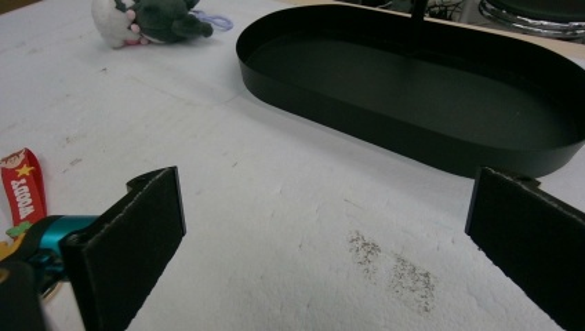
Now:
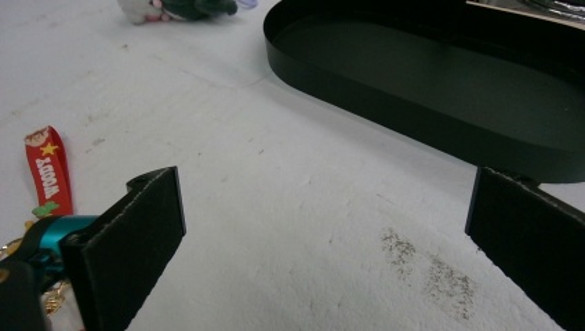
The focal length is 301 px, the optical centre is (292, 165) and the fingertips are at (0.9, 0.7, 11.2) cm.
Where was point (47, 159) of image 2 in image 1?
[23, 180]
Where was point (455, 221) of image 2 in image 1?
[418, 221]
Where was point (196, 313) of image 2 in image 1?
[169, 322]
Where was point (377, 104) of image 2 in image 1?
[343, 115]
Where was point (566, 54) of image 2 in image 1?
[517, 64]
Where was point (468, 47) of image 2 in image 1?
[430, 60]
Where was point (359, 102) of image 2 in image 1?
[327, 114]
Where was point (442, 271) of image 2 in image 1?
[405, 268]
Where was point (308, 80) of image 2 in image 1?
[280, 96]
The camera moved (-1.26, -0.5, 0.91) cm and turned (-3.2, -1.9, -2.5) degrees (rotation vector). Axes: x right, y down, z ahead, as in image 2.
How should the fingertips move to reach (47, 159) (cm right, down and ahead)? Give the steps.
Match in image 1: (23, 180)
Lens distortion: small
Corrected for the turn = (23, 180) rotated by (3.2, 1.9, 2.5) degrees = (40, 152)
Parallax in x = 40 − 47 = -7 px, too small to triangulate
Depth by eye ≈ 20.1 cm
Right of the camera = (x − centre x) × depth ÷ focal length = (47 − 292) × 20.1 ÷ 301 = -16.4 cm
Down from the camera = (y − centre y) × depth ÷ focal length = (159 − 165) × 20.1 ÷ 301 = -0.4 cm
Offset = (right, down, depth) − fingertips = (-16.4, -0.4, 20.1) − (0.9, 0.7, 11.2) = (-17.3, -1.1, 8.9) cm
Between the fingers? no
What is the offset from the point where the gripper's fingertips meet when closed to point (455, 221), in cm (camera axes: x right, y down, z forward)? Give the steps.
Match in image 1: (418, 221)
Lens distortion: small
Corrected for the turn = (418, 221) rotated by (3.2, 1.9, 2.5) degrees = (426, 210)
Parallax in x = 426 − 455 = -29 px
Pixels from centre = 426 − 292 = 134 px
Depth = (focal length × move right − pixels from centre × move ahead) ÷ parallax = (301 × (-1.26) − 134 × 0.91) ÷ (-29) = (-379.26 − 121.94) ÷ (-29) = -501.2 ÷ (-29) = 17.3 cm
Right of the camera ≈ 9.5 cm
Down from the camera ≈ 3.3 cm
Offset = (right, down, depth) − fingertips = (9.5, 3.3, 17.3) − (0.9, 0.7, 11.2) = (8.6, 2.6, 6.1) cm
Between the fingers? no
